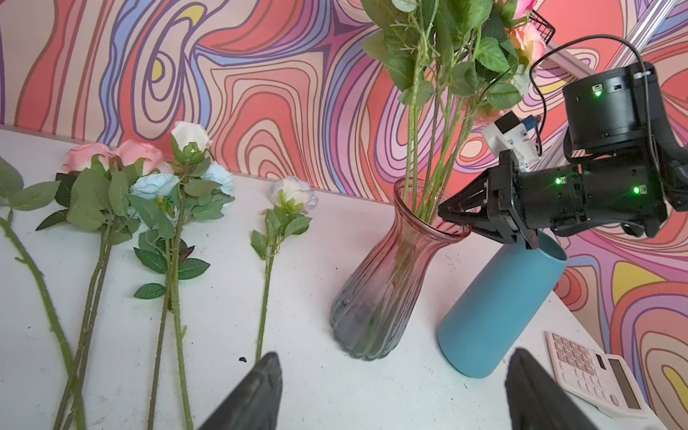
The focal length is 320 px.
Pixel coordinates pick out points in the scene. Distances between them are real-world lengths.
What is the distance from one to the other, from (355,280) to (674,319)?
676 millimetres

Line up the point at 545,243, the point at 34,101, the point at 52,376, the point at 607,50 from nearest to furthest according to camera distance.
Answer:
the point at 52,376 < the point at 545,243 < the point at 34,101 < the point at 607,50

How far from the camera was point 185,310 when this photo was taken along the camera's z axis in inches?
16.27

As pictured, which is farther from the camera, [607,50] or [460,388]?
[607,50]

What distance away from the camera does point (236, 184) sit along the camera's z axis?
62.8 centimetres

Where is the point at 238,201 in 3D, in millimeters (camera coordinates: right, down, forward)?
(-177, -26, 594)

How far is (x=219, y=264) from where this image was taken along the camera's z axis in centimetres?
48.0

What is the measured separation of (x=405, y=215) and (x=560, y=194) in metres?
0.15

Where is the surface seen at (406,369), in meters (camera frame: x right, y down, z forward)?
(0.089, 0.195, 0.449)

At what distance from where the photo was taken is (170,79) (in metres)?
0.57

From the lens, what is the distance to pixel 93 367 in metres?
0.34

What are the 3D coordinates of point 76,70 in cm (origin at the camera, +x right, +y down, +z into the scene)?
(-39.3, -20.6, 53.2)

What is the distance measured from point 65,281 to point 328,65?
1.551 feet

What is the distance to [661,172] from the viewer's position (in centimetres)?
23.1

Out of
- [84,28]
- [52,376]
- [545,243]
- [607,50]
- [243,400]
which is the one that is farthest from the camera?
[607,50]

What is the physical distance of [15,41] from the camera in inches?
19.62

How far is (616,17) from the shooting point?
0.64 m

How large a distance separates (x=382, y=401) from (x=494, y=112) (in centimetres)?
35.4

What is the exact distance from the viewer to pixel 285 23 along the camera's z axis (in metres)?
0.55

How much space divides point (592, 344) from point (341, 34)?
792 mm

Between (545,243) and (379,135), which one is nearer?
(545,243)

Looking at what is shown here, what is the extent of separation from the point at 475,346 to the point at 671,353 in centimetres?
49.4

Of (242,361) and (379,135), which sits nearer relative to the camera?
(242,361)
